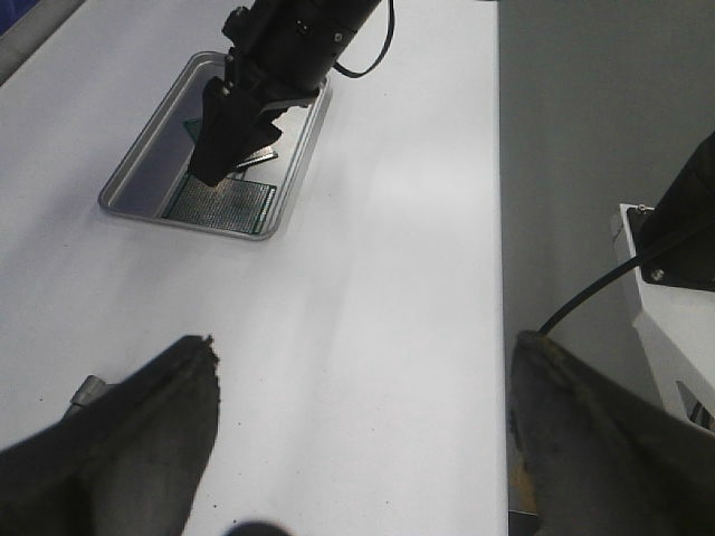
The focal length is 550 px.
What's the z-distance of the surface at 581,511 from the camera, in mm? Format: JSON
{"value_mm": 83}
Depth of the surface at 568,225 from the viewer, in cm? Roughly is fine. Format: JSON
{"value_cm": 149}
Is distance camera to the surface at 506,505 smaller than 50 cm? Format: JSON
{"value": true}
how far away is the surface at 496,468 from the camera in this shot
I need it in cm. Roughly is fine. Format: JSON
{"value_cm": 34}
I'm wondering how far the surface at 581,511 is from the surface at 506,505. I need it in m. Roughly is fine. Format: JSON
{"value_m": 0.27}
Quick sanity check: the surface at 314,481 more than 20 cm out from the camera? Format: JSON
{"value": true}
